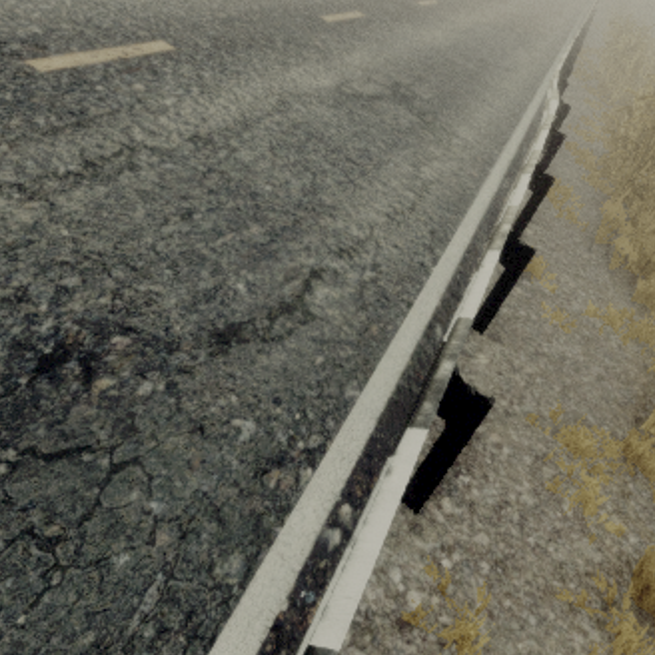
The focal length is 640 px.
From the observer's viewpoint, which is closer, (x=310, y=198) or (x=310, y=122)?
(x=310, y=198)

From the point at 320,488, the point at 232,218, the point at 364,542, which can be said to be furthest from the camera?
the point at 232,218

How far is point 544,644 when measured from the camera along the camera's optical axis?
3387 mm

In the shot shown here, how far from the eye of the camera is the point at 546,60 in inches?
649

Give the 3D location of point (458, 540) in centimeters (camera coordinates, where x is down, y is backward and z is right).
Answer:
(119, -370, 77)

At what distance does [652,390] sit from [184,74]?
542 centimetres

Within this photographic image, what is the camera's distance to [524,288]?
20.4ft

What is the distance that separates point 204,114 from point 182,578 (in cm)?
422

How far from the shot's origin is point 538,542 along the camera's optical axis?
387 centimetres

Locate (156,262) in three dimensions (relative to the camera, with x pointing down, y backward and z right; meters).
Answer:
(-0.43, -4.20, -1.01)

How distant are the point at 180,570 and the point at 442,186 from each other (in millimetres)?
5093

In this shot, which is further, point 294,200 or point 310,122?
point 310,122

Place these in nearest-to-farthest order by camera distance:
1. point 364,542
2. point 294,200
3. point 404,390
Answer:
1. point 364,542
2. point 404,390
3. point 294,200

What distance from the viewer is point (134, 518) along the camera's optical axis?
300 centimetres

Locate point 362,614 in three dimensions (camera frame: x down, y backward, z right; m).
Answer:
(1.32, -3.18, 0.20)

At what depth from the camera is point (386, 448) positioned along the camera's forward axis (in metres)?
3.92

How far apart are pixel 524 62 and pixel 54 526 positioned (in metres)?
15.1

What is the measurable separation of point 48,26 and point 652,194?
6.93 m

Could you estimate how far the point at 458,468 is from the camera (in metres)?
4.09

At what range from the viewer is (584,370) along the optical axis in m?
5.48

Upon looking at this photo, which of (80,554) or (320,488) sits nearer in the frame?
(80,554)

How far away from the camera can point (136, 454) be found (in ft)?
10.5

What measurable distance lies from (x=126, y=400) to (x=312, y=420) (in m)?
0.97
